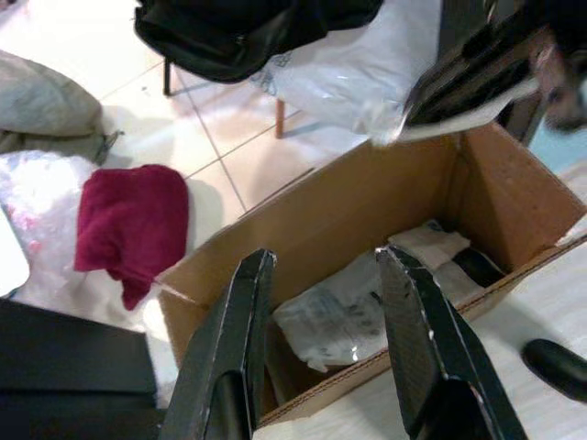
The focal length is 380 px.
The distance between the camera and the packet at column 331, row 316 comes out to 61.3 centimetres.
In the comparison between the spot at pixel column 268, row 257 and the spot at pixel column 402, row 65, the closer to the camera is the spot at pixel column 268, row 257.
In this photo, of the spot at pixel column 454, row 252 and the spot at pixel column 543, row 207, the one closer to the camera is the spot at pixel column 543, row 207.
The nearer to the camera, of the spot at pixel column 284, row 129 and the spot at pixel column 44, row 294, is the spot at pixel column 44, row 294.
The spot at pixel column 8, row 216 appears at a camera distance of 82.9 centimetres.
